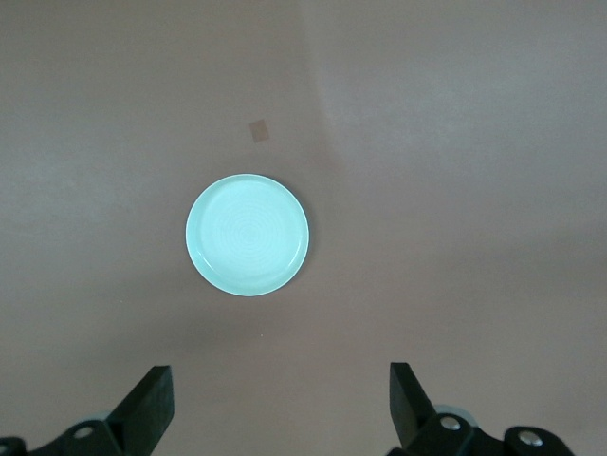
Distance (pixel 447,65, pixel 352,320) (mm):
411
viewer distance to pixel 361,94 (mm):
540
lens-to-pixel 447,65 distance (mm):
535
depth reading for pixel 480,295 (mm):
580
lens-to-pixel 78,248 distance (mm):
566
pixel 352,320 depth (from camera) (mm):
585
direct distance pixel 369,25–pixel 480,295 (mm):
444
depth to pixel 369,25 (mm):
527
